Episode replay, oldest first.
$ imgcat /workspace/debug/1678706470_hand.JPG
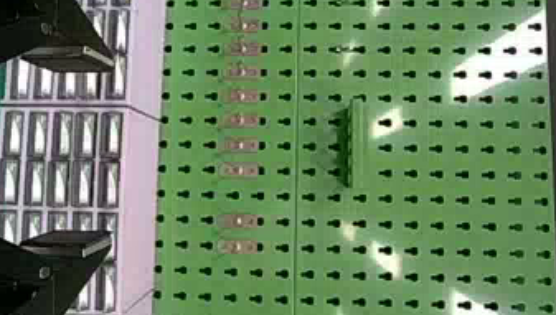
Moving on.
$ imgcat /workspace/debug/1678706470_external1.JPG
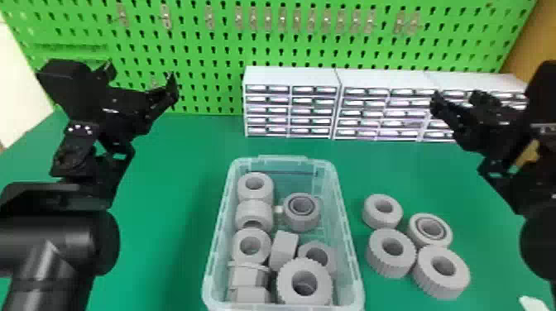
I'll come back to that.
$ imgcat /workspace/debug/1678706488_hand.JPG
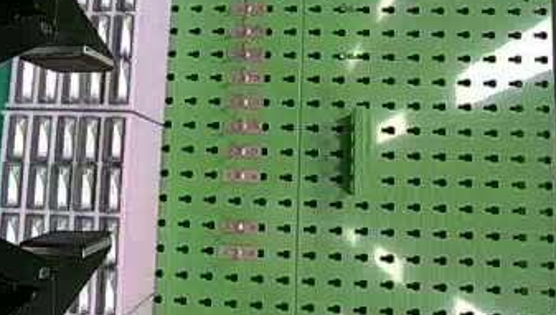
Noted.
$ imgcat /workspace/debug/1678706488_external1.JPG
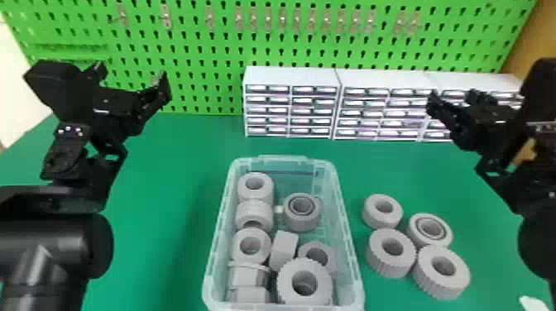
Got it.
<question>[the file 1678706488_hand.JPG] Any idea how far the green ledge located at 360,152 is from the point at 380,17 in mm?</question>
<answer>298</answer>
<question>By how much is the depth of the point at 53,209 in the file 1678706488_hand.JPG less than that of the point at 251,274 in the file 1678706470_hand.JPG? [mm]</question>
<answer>140</answer>
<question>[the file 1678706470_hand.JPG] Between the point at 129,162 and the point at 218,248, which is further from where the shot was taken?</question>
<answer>point at 218,248</answer>
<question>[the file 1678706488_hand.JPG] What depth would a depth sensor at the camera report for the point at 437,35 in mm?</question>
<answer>725</answer>
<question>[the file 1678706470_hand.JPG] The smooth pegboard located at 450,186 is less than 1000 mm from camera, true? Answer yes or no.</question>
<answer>yes</answer>
